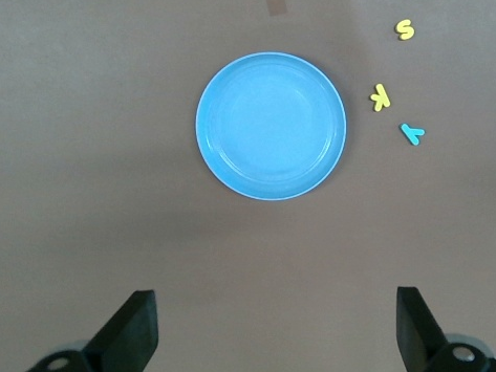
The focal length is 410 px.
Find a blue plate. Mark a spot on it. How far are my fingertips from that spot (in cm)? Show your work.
Where the fingertips would meet: pixel (278, 296), depth ≈ 16.4 cm
Blue plate: pixel (272, 125), depth ≈ 55.4 cm
Ahead = object depth − fingertip depth = 55.4 − 16.4 = 39.0 cm
Right of the fingertips ≈ -3.3 cm
Down from the fingertips ≈ -8.6 cm
Distance = √(ahead² + right² + down²) = √(39.0² + (-3.3)² + (-8.6)²) = 40.1 cm
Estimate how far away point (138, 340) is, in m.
0.134
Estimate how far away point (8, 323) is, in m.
0.607
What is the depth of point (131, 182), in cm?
57.2
